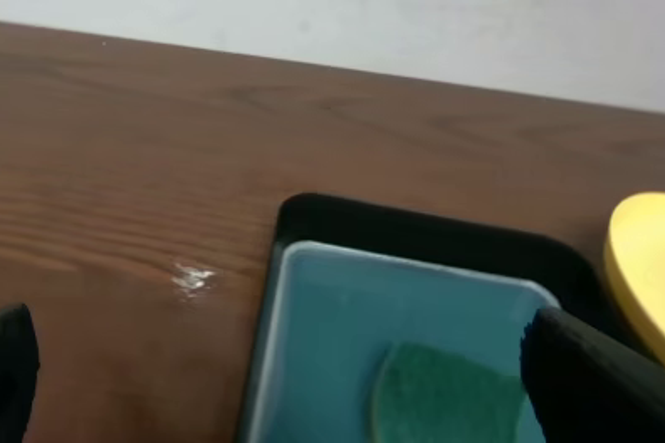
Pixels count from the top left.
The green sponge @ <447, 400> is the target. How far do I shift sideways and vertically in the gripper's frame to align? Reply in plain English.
The alignment correction needed for the green sponge @ <447, 400> in the gripper's own frame is 3.0 inches to the right and 5.7 inches down.
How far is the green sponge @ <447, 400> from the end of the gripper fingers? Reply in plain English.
Measured from the fingertips, the green sponge @ <447, 400> is 7.6 inches away.
